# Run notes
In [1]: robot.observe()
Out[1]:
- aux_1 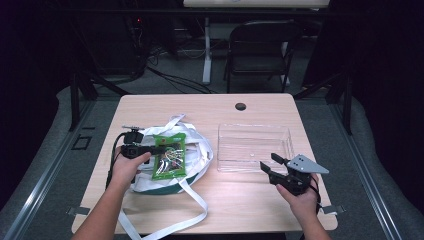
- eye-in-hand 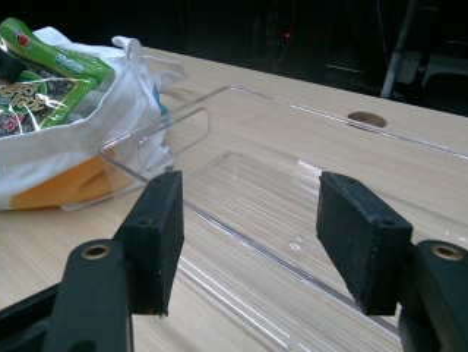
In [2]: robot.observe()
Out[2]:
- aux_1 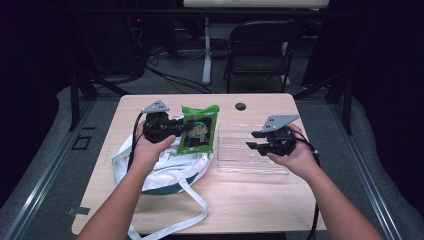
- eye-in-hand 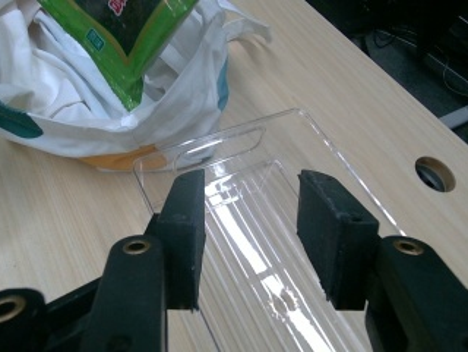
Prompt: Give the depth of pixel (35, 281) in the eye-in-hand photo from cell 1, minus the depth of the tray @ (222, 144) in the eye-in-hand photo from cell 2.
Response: -11.5 cm

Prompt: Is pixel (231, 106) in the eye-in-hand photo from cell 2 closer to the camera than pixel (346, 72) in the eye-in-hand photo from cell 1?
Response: Yes

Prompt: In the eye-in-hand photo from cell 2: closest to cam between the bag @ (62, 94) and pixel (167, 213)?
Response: Pixel (167, 213)

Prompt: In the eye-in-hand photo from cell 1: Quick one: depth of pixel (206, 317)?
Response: 20.5 cm

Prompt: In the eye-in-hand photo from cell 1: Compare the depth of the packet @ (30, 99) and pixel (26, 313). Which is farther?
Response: The packet @ (30, 99)

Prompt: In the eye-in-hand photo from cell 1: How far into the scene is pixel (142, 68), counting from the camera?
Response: 32.2 cm

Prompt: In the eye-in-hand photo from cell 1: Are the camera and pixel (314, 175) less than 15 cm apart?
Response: No

